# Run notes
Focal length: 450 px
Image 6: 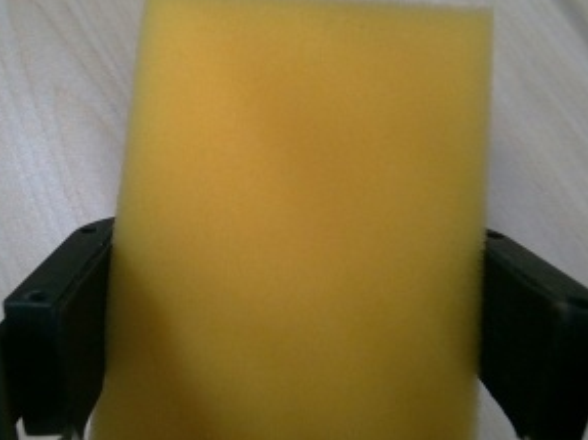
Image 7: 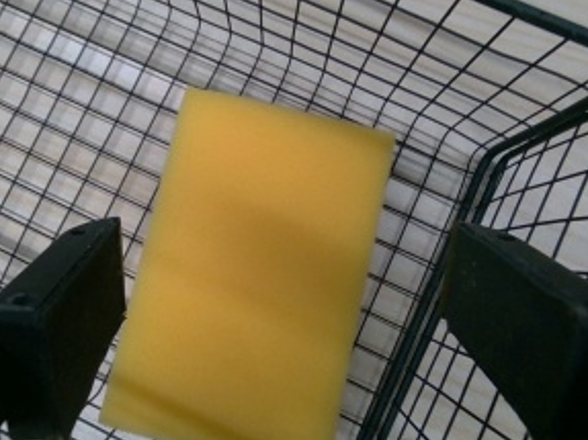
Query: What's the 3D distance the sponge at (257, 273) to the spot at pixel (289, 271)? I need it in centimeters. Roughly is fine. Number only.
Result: 1
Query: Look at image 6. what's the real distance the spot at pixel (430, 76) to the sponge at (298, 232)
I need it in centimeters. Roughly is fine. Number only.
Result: 4
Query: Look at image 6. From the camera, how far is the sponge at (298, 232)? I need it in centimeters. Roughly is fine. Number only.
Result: 8
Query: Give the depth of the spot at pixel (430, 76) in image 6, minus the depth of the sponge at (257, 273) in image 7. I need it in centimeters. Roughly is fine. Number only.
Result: -5
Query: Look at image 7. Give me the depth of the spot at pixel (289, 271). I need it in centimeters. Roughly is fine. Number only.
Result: 13
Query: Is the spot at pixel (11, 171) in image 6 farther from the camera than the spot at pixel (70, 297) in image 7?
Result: Yes
